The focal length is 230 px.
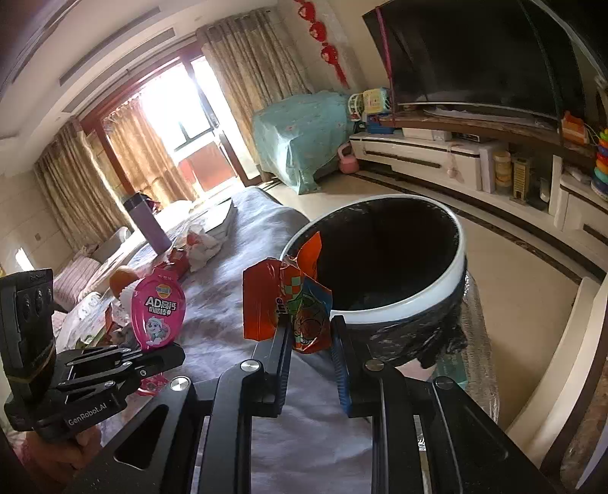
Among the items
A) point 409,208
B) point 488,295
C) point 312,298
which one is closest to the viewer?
point 312,298

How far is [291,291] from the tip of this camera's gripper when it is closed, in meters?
0.030

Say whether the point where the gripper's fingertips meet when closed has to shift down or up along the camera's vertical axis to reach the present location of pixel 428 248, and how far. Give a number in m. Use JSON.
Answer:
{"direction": "up", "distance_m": 0.053}

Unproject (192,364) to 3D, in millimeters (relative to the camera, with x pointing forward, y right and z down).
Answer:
(212, -123, 109)

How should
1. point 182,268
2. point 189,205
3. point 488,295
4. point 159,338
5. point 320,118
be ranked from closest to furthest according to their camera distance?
point 159,338 → point 182,268 → point 488,295 → point 320,118 → point 189,205

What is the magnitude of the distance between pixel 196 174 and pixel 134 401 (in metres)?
3.721

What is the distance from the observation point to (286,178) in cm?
194.4

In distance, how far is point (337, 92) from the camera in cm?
162.3

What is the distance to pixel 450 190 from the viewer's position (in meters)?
1.024

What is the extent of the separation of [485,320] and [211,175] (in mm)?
3765

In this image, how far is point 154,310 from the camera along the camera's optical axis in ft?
0.454

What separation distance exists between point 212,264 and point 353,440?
332mm

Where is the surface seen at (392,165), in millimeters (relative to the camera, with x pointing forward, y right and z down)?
(1327, 530, -612)

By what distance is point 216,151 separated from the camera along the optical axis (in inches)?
124.46

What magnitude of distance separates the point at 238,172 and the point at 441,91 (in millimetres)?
2241

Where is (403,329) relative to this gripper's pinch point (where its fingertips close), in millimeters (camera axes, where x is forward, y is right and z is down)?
(25, 67, 11)

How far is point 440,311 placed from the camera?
0.514 feet

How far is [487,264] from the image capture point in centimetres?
66.4

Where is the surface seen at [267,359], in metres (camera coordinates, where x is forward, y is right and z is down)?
(0.082, -0.015, 0.036)

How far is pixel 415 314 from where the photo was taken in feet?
0.499

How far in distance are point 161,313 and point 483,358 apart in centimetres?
48.2

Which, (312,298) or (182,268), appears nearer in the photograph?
(312,298)

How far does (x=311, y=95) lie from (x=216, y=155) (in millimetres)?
1987

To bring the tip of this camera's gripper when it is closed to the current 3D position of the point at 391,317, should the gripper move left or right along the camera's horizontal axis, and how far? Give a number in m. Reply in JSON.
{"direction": "right", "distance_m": 0.056}

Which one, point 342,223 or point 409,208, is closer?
point 409,208

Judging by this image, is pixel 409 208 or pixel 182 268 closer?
pixel 409 208

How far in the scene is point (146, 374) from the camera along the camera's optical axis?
119 millimetres
